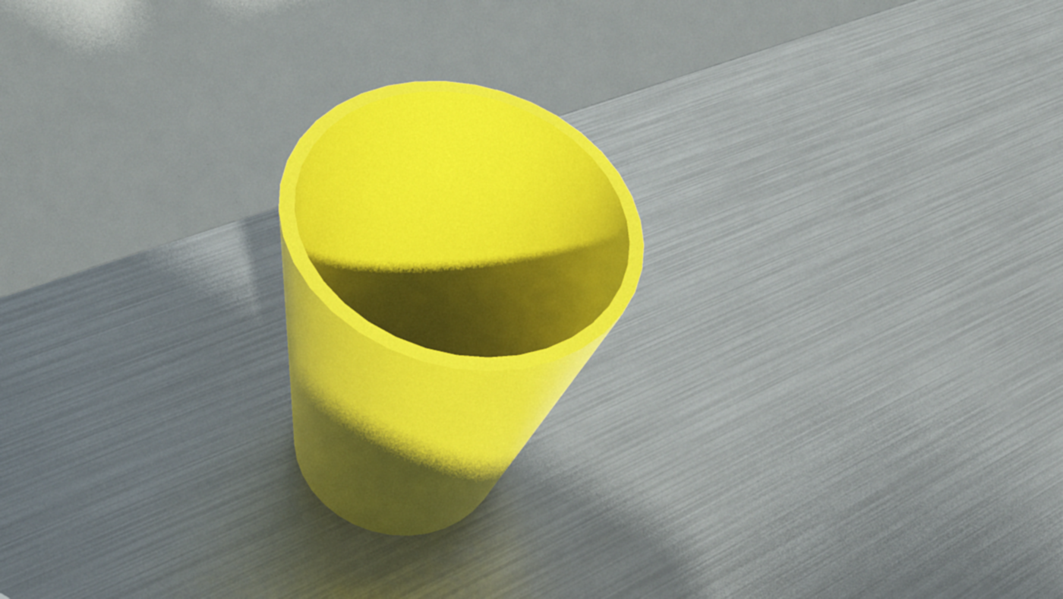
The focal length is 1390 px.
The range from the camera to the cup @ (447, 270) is 34 cm.
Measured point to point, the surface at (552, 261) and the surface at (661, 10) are 138 cm apart.
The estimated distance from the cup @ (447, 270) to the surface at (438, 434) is 6 cm.
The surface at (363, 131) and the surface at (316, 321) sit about 5 cm from each other.
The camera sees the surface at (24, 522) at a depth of 32 cm.
